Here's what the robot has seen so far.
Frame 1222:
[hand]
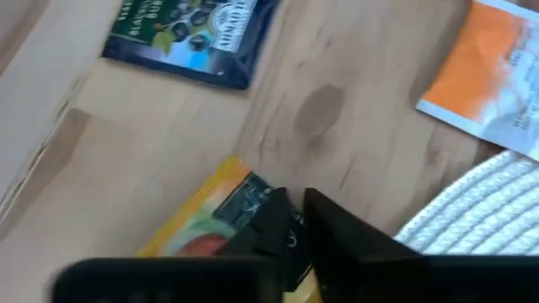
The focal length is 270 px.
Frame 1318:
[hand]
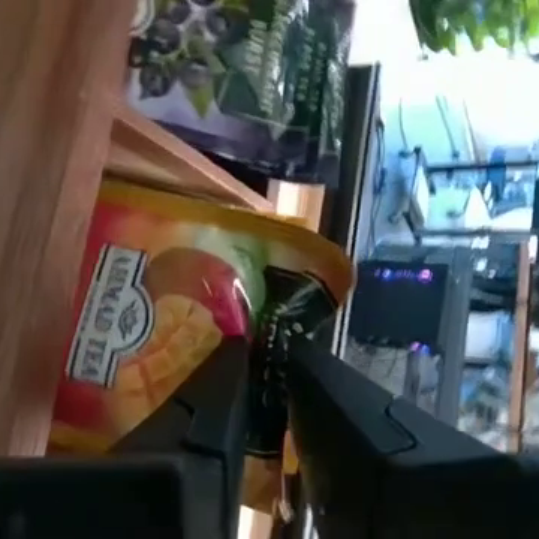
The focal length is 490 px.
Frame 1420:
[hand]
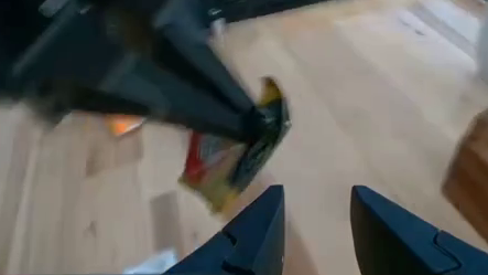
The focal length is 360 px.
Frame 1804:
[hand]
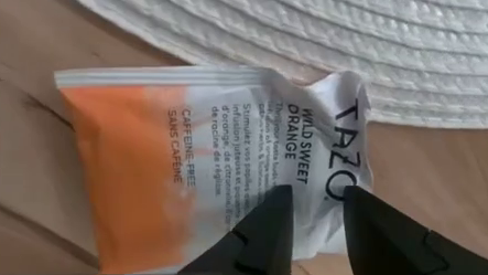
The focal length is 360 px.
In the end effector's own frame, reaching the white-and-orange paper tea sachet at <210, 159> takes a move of 1.3 inches to the left, 0.6 inches up and 0.2 inches back.
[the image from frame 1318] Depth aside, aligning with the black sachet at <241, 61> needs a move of 0.2 inches to the left and 2.5 inches up.
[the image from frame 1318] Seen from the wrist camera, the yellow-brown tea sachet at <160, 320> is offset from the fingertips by 1.0 inches to the left.
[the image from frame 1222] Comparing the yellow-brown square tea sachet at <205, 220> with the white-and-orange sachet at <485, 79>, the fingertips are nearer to the yellow-brown square tea sachet.
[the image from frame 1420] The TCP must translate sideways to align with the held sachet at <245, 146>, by 1.0 inches to the left.
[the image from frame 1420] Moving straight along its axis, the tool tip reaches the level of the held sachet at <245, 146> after 1.0 inches.
